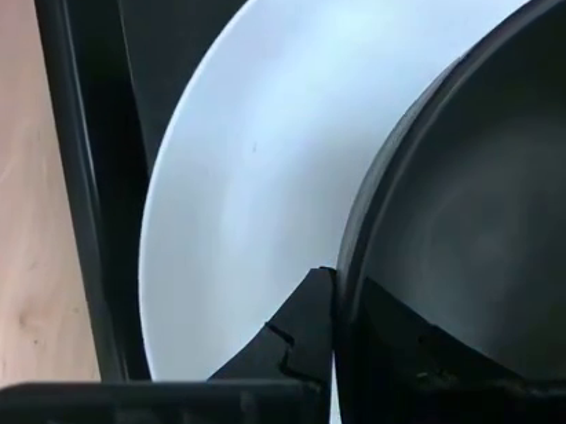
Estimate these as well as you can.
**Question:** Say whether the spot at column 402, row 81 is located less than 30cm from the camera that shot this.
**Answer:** yep

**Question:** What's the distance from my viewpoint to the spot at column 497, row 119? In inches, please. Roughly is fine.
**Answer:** 4

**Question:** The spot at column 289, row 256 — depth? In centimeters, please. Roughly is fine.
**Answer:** 16

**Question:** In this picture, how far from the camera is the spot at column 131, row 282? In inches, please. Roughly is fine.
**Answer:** 6

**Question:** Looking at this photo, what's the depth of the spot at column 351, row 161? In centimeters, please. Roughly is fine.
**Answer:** 16

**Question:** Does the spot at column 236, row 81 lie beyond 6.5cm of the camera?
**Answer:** yep

